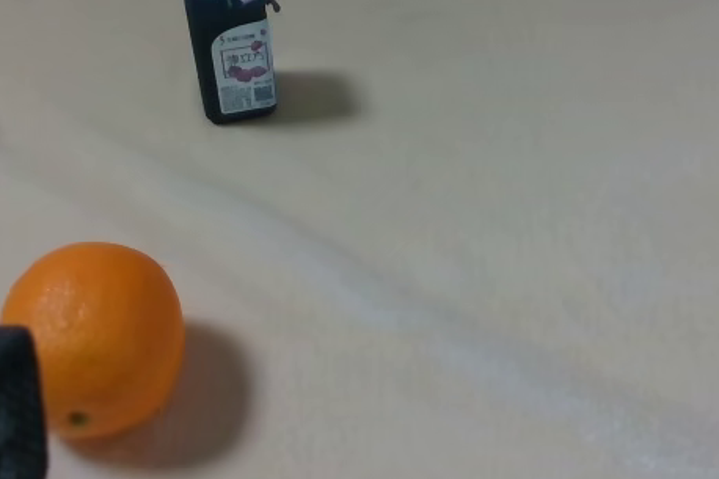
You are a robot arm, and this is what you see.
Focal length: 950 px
**Question:** Relative to my fingertips, how far to the side is the orange seen at 98,305? Reply in plain English.
**Answer:** 97 millimeters to the left or so.

**Question:** Forward gap along the gripper's pointing direction between gripper tips and the orange seen at 98,305? Reply in plain English.
**Answer:** It's 217 millimeters.

